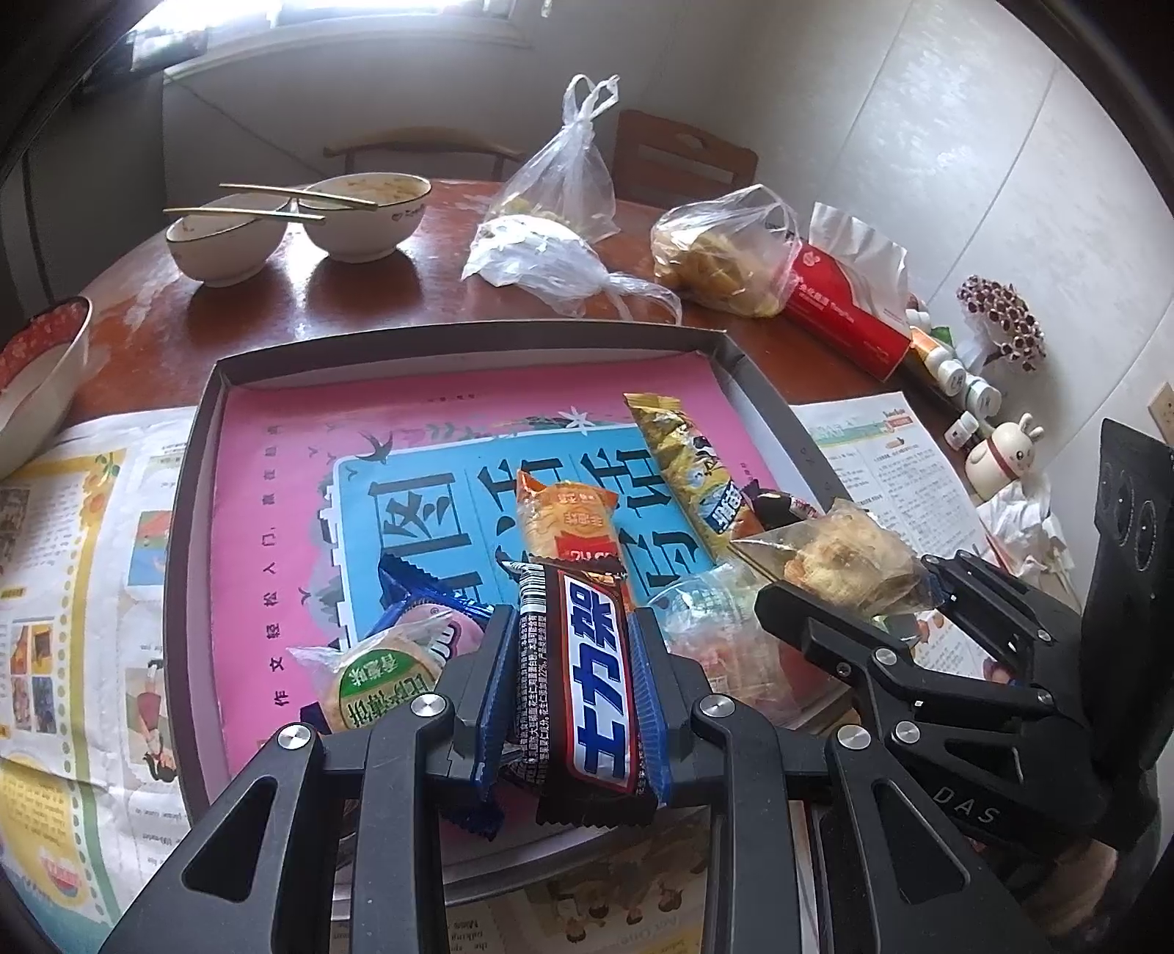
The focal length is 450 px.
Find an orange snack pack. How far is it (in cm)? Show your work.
Location: (569, 518)
Opposite edges: (517, 512), (616, 534)
Span in pixels = sqrt((616 - 517)^2 + (534 - 512)^2) = 101 px
Physical span: about 3.7 cm
Distance = focal length * physical span / span in pixels = 450 * 3.7 / 101 = 16.5 cm
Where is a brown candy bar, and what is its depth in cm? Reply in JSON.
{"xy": [588, 683], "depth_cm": 10.4}
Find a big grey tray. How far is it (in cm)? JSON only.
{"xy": [199, 514], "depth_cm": 13.3}
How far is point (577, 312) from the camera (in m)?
0.301
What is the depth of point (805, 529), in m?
0.147
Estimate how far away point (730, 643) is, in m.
0.138
